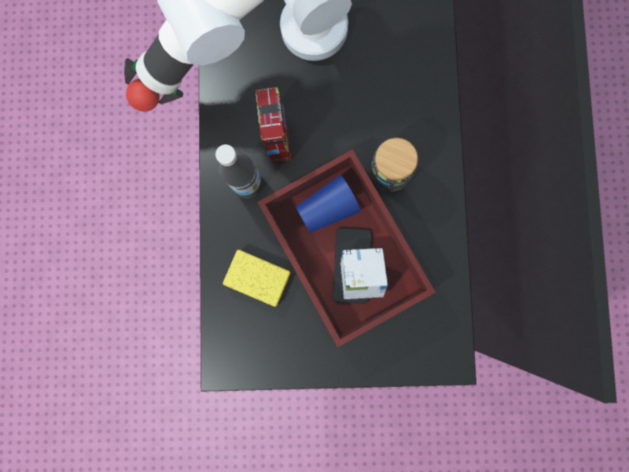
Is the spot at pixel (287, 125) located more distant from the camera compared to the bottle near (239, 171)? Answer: Yes.
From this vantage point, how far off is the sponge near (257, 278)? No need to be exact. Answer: I'd say 104 cm.
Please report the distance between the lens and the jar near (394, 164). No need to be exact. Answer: 97 cm or so.
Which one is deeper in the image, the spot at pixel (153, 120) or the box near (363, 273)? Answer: The more distant is the spot at pixel (153, 120).
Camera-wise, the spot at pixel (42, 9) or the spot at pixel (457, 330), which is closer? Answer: The nearer one is the spot at pixel (457, 330).
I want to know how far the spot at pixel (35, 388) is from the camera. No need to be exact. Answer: About 186 cm.
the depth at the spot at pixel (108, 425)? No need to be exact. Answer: The camera is 184 cm from the spot at pixel (108, 425).
